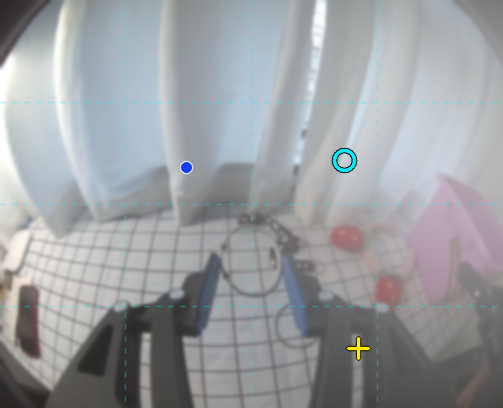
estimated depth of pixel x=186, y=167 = 10.2 in
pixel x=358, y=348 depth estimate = 7.9 in
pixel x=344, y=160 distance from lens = 11.5 in
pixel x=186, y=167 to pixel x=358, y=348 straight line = 14.7 in
